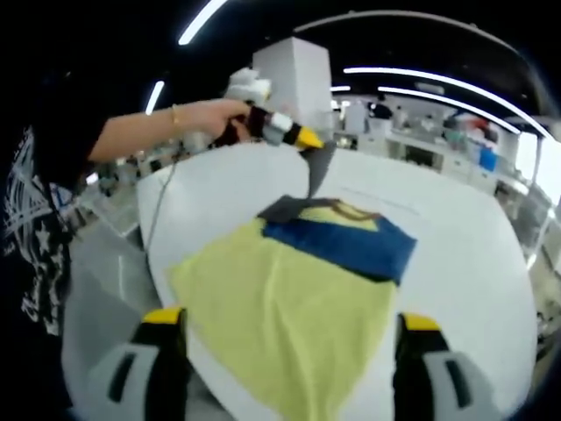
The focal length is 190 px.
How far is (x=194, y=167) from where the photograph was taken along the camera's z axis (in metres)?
1.077

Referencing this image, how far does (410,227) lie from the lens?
1.203ft

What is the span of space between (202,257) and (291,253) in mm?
179

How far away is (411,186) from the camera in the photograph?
0.569 m

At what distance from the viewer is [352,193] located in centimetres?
53.2

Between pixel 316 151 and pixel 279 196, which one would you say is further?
pixel 279 196

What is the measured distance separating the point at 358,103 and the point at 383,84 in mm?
4255

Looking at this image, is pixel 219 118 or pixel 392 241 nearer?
pixel 219 118

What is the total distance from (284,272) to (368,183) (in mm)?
472

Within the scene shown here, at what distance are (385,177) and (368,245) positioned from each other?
461 mm

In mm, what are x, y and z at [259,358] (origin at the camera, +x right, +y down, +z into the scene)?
(-33, 159, 179)

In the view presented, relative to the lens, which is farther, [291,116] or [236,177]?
[291,116]

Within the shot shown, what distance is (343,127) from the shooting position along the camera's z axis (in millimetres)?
2285

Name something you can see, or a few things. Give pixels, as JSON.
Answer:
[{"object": "white table", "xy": [473, 255]}, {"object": "blue band", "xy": [351, 241]}, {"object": "thin cable", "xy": [156, 215]}]

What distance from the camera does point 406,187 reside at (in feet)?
1.851

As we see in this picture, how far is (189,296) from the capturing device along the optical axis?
0.856 feet

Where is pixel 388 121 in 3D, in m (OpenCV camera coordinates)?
(1.364, -1.420, 1.909)

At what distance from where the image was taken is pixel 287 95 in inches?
91.34
